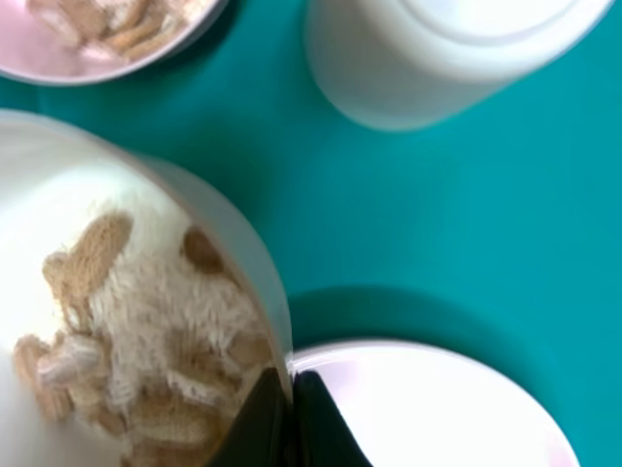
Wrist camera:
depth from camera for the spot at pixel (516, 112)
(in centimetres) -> 17.0 cm.
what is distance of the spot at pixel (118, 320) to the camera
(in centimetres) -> 12.2 cm.
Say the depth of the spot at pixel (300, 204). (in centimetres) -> 17.9 cm.
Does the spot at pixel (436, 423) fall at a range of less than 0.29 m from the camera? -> Yes.
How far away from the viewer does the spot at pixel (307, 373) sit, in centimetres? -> 8.8 cm.
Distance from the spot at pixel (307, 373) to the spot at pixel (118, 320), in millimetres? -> 65 mm.
